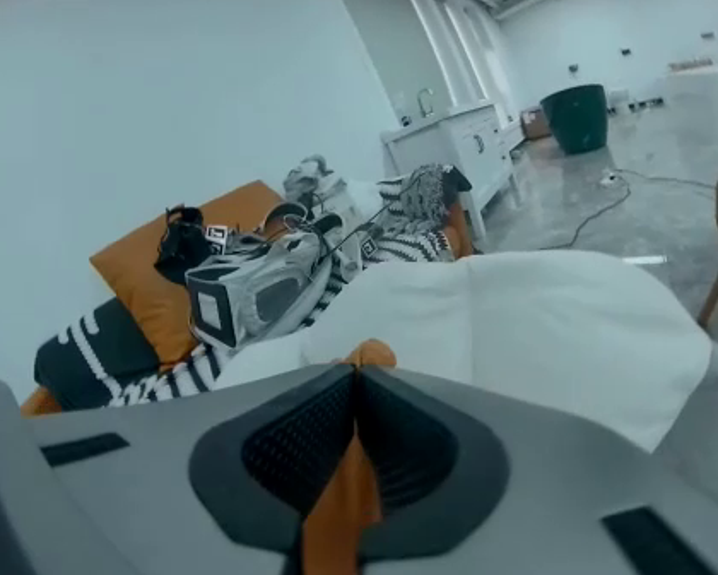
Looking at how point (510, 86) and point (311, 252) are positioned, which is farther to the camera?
point (510, 86)

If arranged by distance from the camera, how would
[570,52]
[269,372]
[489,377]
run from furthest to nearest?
[570,52]
[269,372]
[489,377]

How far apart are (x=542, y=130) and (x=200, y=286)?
4.810 metres

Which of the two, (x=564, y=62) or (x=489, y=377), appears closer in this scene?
(x=489, y=377)

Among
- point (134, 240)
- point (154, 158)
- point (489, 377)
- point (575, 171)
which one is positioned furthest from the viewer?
point (575, 171)

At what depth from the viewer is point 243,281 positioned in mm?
498

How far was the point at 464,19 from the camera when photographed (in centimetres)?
245.6

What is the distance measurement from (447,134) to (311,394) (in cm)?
152.6

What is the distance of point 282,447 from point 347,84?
1.799m

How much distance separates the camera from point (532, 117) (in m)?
3.083

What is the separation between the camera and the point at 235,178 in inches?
39.52

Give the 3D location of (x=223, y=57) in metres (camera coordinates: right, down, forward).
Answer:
(-0.675, -1.073, 0.850)

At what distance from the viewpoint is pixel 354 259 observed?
0.739m

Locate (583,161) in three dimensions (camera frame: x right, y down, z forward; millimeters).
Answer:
(2135, -1081, 1765)

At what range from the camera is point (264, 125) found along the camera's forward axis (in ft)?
3.420

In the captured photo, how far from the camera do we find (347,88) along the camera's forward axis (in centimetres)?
130.9

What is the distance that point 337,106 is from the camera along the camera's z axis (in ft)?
4.204

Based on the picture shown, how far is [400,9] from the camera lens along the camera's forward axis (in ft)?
5.636

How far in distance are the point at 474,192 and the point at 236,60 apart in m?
1.496

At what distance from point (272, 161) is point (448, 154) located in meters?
0.968

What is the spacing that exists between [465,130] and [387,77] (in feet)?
2.883

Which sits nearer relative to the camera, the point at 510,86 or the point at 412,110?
the point at 412,110

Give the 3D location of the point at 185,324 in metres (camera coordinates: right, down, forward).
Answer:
(-0.525, 0.128, 0.714)
